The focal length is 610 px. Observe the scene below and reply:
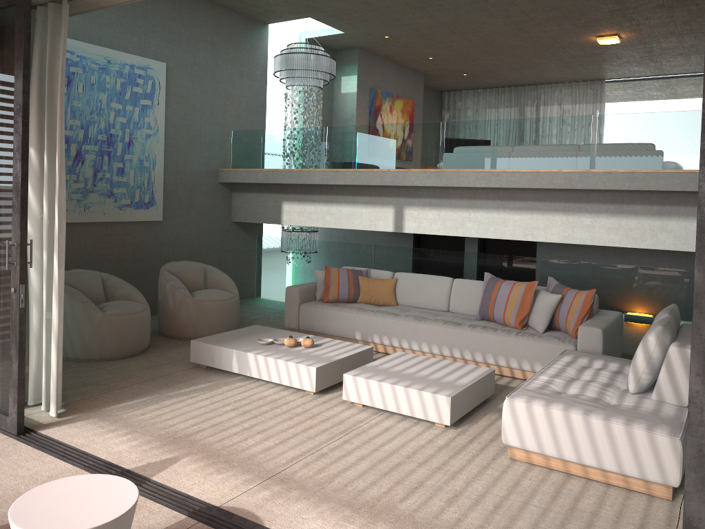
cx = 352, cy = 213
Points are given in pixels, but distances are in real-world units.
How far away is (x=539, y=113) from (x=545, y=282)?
765cm

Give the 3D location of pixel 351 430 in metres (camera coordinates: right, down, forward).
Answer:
(-0.01, 1.51, 4.24)

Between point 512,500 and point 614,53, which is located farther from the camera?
point 614,53

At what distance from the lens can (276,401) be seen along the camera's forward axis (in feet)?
15.7

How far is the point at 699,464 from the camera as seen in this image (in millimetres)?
1992

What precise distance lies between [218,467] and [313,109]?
7.11 metres

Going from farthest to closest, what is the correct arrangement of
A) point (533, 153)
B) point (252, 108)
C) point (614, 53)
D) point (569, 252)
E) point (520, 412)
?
point (614, 53) → point (252, 108) → point (569, 252) → point (533, 153) → point (520, 412)

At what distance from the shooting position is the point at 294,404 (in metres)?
4.71

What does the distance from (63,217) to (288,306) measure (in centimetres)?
310

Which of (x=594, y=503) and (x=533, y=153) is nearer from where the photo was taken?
(x=594, y=503)

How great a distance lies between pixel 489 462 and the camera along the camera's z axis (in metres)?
3.78

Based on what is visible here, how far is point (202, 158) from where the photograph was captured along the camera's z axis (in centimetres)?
855

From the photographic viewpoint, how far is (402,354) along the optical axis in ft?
17.6

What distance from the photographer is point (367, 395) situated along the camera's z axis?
4.60 metres

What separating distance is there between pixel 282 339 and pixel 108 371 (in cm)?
156

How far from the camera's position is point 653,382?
4.02 m

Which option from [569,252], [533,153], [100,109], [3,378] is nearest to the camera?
[3,378]

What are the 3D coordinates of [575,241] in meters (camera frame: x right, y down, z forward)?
(2.35, 0.29, 6.41)

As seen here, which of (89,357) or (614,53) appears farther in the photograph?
(614,53)

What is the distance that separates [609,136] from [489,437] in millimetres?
3446

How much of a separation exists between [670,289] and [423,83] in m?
7.82

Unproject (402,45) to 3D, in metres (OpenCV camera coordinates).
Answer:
(0.88, -2.94, 10.68)

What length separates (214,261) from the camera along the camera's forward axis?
8.82 meters
